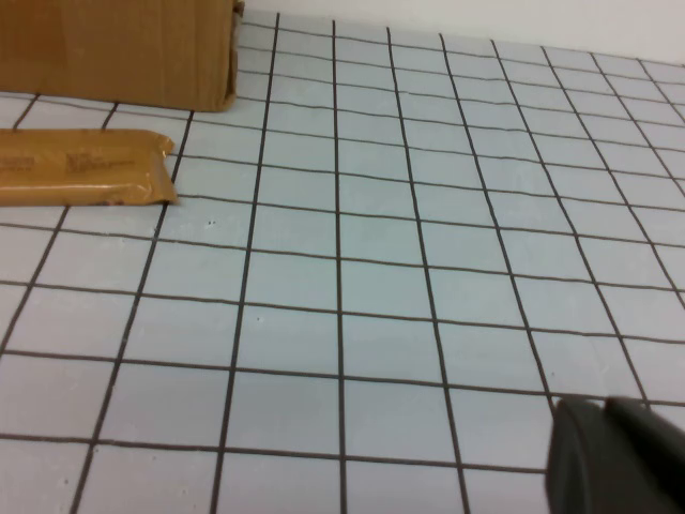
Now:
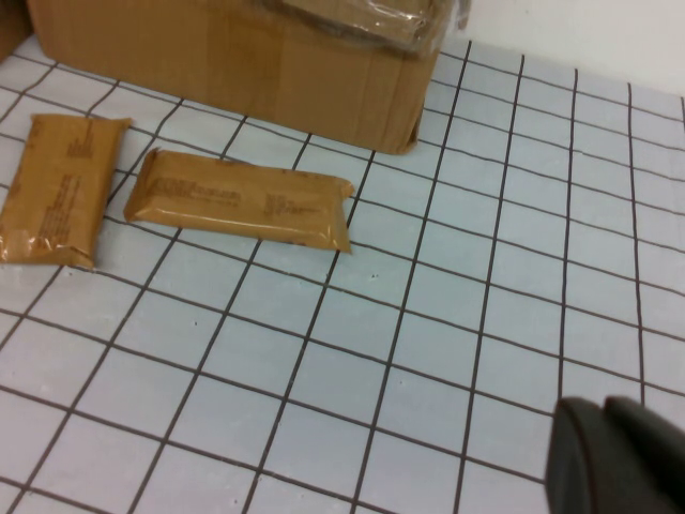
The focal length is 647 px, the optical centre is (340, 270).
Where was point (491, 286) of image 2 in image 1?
[341, 214]
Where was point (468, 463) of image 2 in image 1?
[347, 382]
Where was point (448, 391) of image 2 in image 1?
[314, 317]
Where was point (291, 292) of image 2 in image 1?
[113, 252]
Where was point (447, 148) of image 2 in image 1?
[272, 101]
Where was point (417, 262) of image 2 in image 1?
[258, 204]
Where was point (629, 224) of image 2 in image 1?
[466, 144]
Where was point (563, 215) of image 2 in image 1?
[401, 145]
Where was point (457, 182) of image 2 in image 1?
[288, 129]
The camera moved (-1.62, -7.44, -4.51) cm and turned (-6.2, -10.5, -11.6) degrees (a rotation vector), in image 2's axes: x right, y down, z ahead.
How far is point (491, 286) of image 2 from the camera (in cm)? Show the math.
Match in image 1: (341, 214)
Lens distortion: small
Without the rotation = (341, 214) rotated by (6.2, 10.5, 11.6) degrees = (480, 155)
Parallax in y = 155 - 286 = -131 px
Pixels from centre = 155 - 270 = -115 px
Depth = (focal length * move down - pixels from centre * move ahead) / parallax = (647 * (-7.44) - (-115) * (-4.51)) / (-131) = (-4813.68 - 518.65) / (-131) = -5332.33 / (-131) = 40.7 cm
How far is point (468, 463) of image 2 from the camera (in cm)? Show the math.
Match in image 1: (347, 382)
Lens distortion: small
Without the rotation = (347, 382) rotated by (6.2, 10.5, 11.6) degrees = (450, 324)
Parallax in y = 324 - 463 = -139 px
Pixels from centre = 324 - 270 = 54 px
Depth = (focal length * move down - pixels from centre * move ahead) / parallax = (647 * (-7.44) - 54 * (-4.51)) / (-139) = (-4813.68 - (-243.54)) / (-139) = -4570.14 / (-139) = 32.9 cm
